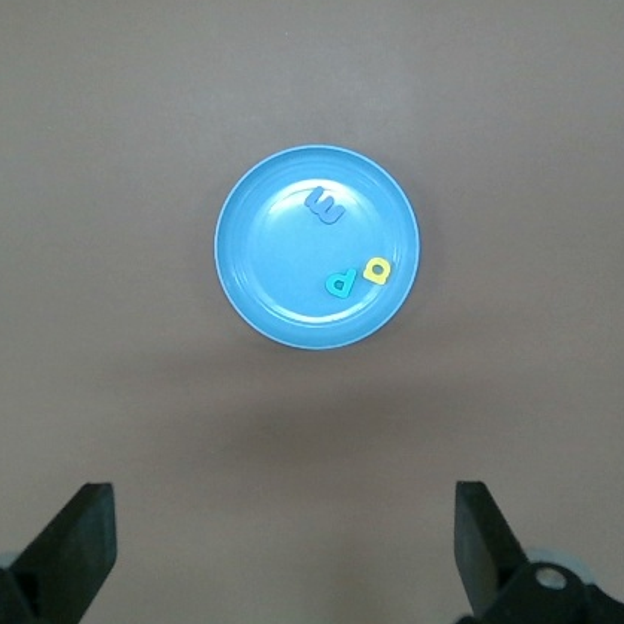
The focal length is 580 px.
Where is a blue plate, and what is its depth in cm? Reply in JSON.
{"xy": [274, 247], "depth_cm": 57.5}
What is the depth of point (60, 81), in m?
0.56
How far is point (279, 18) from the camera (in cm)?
55.5
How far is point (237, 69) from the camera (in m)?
0.56
